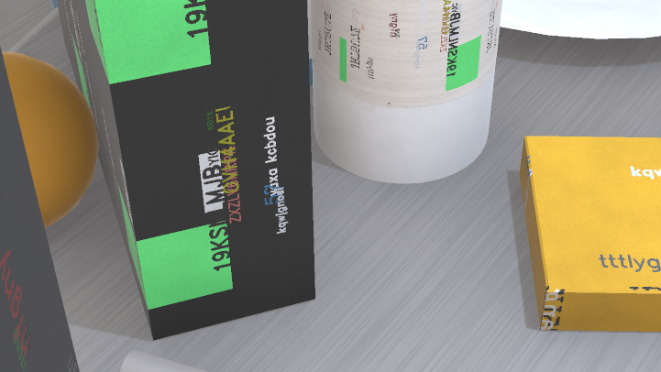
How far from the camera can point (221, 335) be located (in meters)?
0.41

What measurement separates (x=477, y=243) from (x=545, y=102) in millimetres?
98

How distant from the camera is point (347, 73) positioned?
44.8 centimetres

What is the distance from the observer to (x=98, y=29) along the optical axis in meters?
0.33

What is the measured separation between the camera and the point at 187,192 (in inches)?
14.69

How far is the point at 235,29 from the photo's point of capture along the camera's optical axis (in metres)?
0.34

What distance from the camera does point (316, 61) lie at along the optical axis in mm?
465

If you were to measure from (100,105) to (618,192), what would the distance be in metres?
0.20

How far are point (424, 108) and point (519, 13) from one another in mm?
121

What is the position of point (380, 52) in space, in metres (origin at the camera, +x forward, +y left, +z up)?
(0.434, -0.019, 0.050)

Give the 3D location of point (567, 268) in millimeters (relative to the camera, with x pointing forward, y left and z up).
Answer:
(408, -84, -29)

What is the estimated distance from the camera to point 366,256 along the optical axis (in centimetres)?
44.4

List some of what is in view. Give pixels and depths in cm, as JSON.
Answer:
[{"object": "box", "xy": [646, 233], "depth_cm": 42.1}]

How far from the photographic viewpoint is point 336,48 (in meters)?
0.45

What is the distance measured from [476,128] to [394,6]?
0.08m
